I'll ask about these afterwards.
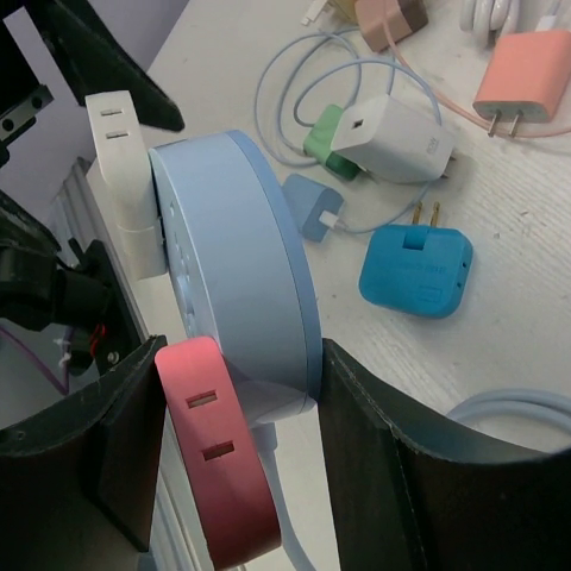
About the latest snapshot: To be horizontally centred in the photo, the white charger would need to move left.
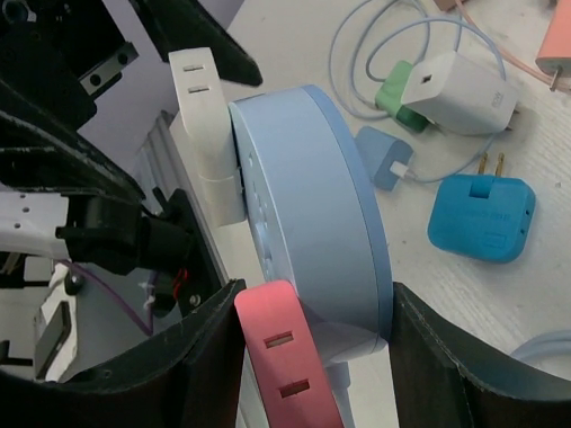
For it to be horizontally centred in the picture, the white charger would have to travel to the left.
